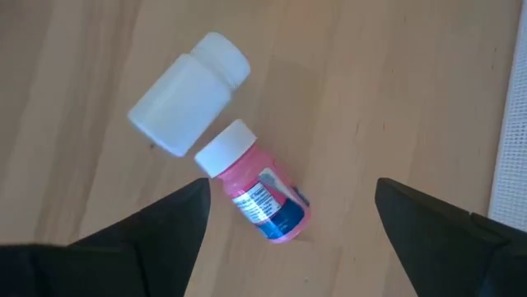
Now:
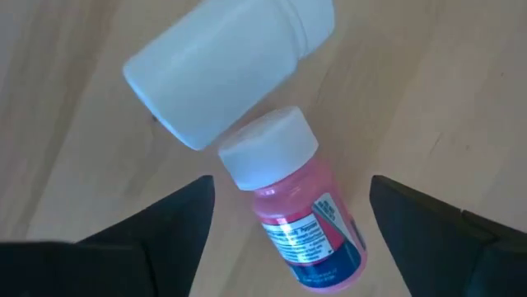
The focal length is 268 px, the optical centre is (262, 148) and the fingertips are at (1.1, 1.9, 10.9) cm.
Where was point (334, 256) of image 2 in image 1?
[282, 210]
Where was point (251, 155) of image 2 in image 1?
[213, 151]
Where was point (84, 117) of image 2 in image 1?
[106, 151]
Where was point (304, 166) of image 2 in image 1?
[248, 151]
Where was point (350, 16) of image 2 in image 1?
[269, 56]
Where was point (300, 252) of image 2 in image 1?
[259, 212]
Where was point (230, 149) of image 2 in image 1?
[201, 151]
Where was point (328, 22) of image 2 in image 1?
[243, 65]
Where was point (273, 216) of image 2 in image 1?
[236, 190]
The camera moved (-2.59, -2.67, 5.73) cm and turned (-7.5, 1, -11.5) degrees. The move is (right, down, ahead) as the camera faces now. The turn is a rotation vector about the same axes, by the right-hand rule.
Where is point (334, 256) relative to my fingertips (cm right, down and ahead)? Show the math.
Match in image 1: (282, 210)
Lens distortion: small
Corrected for the turn = (282, 210) rotated by (7.5, -1, 11.5) degrees = (268, 176)
Disparity in y = 176 - 256 = -80 px
Pixels from centre = 176 - 148 = 28 px
Depth = (focal length · move down - pixels from centre · move ahead) / disparity = (268 · (-2.67) - 28 · 5.73) / (-80) = (-715.56 - 160.44) / (-80) = -876 / (-80) = 10.9 cm
Right of the camera = (x - centre x) · depth / focal length = (334 - 262) · 10.9 / 268 = 2.9 cm
Down from the camera = (y - centre y) · depth / focal length = (256 - 148) · 10.9 / 268 = 4.4 cm
From the fingertips = (right, down, depth) - fingertips = (2.9, 4.4, 10.9) - (1.1, 1.9, 10.9) = (1.8, 2.5, 0.0) cm
Is that point where the fingertips would close? no
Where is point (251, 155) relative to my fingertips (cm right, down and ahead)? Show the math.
Match in image 1: (213, 151)
Lens distortion: small
Corrected for the turn = (213, 151) rotated by (7.5, -1, 11.5) degrees = (212, 105)
Disparity in y = 105 - 155 = -50 px
Pixels from centre = 105 - 148 = -43 px
Depth = (focal length · move down - pixels from centre · move ahead) / disparity = (268 · (-2.67) - (-43) · 5.73) / (-50) = (-715.56 - (-246.39)) / (-50) = -469.17 / (-50) = 9.4 cm
Right of the camera = (x - centre x) · depth / focal length = (251 - 262) · 9.4 / 268 = -0.4 cm
Down from the camera = (y - centre y) · depth / focal length = (155 - 148) · 9.4 / 268 = 0.2 cm
From the fingertips = (right, down, depth) - fingertips = (-0.4, 0.2, 9.4) - (1.1, 1.9, 10.9) = (-1.5, -1.7, -1.5) cm
Is that point where the fingertips would close? no
